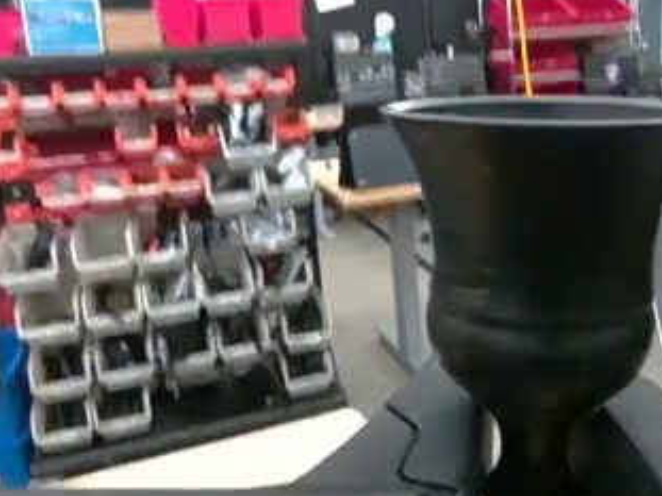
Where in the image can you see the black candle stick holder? 545,248
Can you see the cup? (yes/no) yes
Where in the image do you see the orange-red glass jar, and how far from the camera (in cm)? can't see any orange-red glass jar
